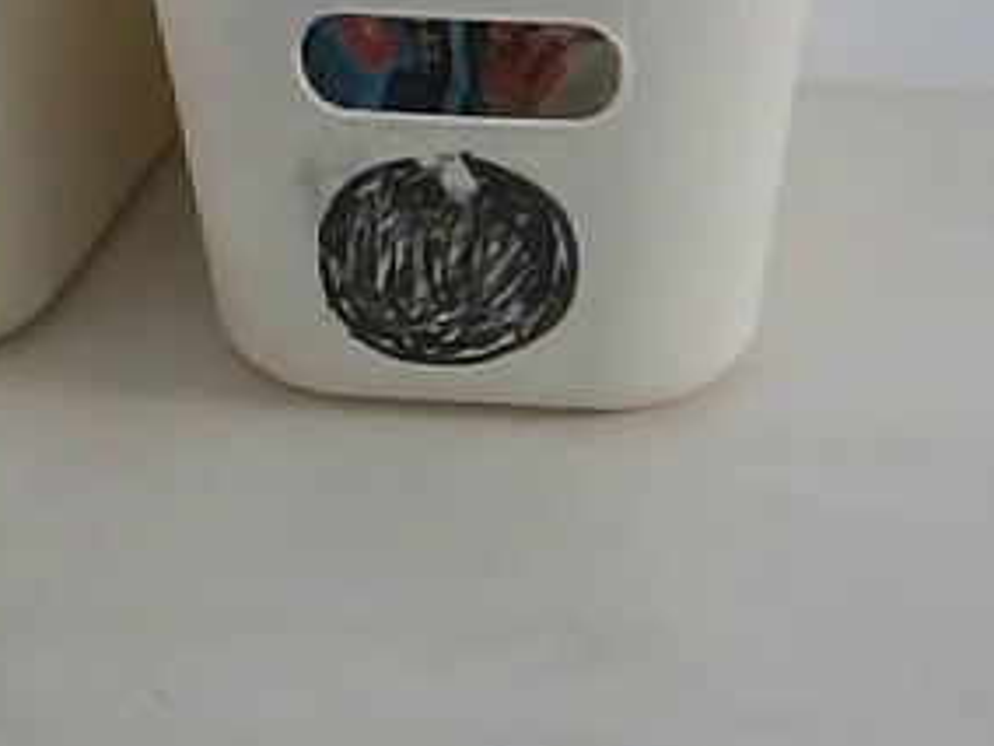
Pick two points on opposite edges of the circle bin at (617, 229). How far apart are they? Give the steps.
Real size: about 15.5 cm
Edge pixels: (165, 29), (794, 55)
Size in pixels = sqrt((794 - 165)^2 + (55 - 29)^2) = 630 px
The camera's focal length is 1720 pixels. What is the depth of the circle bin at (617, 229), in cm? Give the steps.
Depth = focal length * real size / size in pixels = 1720 * 15.5 / 630 = 42.3 cm
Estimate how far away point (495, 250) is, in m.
0.440
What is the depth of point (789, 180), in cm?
60.0
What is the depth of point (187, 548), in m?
0.429
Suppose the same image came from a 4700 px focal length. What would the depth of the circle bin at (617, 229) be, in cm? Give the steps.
Depth = focal length * real size / size in pixels = 4700 * 15.5 / 630 = 115.6 cm
